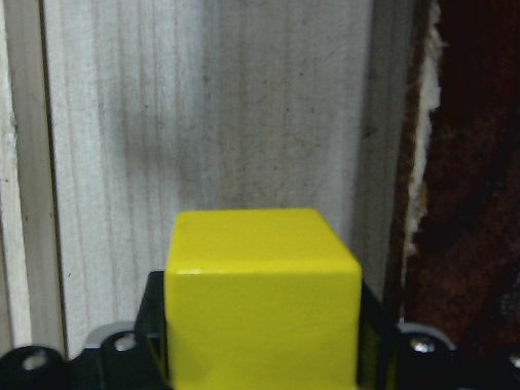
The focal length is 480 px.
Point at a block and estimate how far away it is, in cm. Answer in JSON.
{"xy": [263, 282], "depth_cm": 11.5}
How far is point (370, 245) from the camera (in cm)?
22.7
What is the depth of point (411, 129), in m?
0.134
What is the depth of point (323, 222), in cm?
14.8
